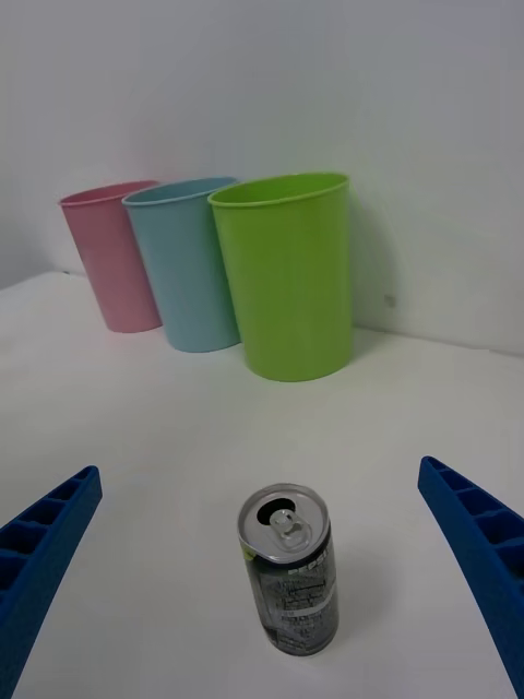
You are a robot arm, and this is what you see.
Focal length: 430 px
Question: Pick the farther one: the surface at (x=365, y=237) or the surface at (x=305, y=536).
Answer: the surface at (x=365, y=237)

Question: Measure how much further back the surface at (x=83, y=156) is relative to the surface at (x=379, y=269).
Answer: ~259 mm

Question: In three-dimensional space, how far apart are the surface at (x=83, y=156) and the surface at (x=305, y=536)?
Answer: ~856 mm

